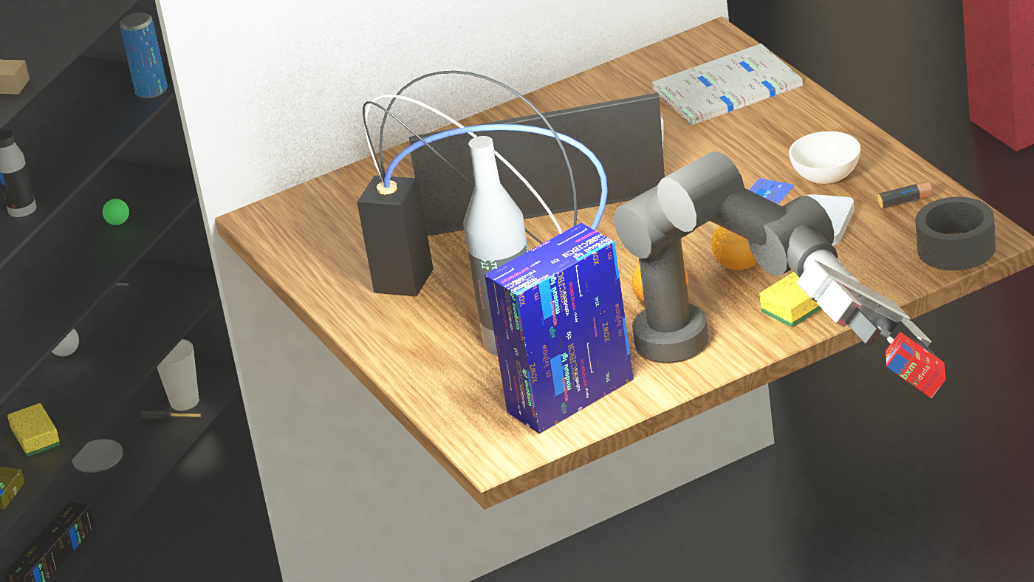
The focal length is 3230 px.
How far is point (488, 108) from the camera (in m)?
4.661
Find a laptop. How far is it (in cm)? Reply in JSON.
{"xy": [543, 162], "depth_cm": 431.0}
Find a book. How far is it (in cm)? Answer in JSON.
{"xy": [727, 84], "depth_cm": 460.6}
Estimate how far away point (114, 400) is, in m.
5.225
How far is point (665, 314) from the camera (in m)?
4.060
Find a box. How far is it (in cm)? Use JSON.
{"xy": [560, 327], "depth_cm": 394.3}
